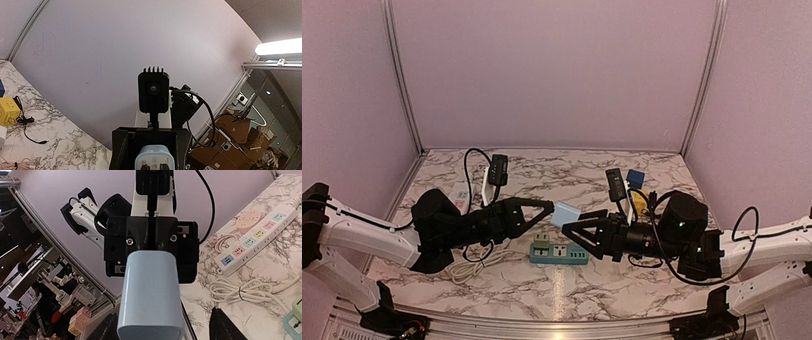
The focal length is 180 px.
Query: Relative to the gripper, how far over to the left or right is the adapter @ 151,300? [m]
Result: 0.005 to the left
